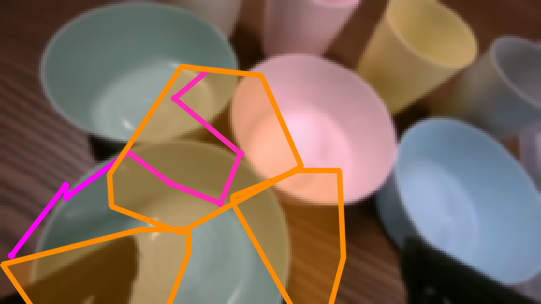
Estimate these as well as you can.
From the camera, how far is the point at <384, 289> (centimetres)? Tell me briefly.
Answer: 19.6cm or so.
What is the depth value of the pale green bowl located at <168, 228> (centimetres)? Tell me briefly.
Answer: About 18.2cm.
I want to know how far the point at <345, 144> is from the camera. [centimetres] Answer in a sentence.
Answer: It's roughly 24.0cm from the lens.
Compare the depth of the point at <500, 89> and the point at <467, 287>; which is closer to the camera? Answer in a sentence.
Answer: The point at <467, 287> is closest.
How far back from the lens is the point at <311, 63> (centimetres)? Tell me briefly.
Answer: Roughly 22.2cm.
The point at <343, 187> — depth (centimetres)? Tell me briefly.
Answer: Around 21.9cm.
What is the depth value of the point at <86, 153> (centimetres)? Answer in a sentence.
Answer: The camera is 19.3cm from the point at <86, 153>.
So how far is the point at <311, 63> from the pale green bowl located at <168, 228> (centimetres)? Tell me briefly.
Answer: roughly 16.4cm
